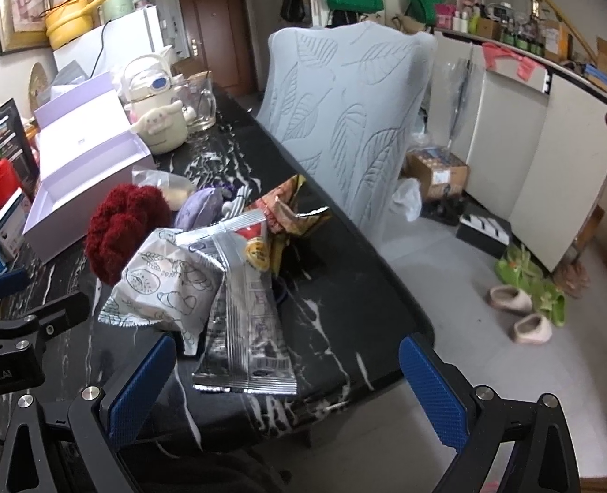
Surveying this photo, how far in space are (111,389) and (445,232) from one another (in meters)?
1.50

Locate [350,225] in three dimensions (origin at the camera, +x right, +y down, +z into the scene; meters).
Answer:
(0.047, -0.021, 0.270)

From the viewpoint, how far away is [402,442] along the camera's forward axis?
25.98 inches

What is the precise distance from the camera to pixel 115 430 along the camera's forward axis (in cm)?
4.9

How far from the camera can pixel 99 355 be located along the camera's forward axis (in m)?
0.17

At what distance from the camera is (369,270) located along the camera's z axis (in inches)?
8.89

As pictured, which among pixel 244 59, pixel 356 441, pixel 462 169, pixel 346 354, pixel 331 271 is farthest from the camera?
pixel 244 59

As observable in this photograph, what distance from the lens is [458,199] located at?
55.89 inches

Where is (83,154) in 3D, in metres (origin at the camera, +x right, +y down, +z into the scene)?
(-0.425, -0.186, 0.379)

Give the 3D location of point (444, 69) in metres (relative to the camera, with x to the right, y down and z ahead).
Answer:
(0.831, -1.026, 1.179)

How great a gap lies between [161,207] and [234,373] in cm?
16.4

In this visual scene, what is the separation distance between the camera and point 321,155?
1.602 ft

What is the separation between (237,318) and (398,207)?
4.606 feet

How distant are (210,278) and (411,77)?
1.133 feet

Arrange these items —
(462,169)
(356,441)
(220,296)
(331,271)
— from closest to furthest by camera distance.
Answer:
(220,296) < (331,271) < (356,441) < (462,169)

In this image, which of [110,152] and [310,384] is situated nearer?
[310,384]

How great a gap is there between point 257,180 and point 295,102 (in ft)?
1.03

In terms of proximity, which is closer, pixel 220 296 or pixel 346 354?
pixel 220 296

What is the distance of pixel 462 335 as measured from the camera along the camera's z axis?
0.90m

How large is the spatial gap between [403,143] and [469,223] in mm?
1038

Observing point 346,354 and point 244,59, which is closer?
point 346,354

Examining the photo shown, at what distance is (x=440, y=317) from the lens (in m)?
0.97

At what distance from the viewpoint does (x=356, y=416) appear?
0.74m
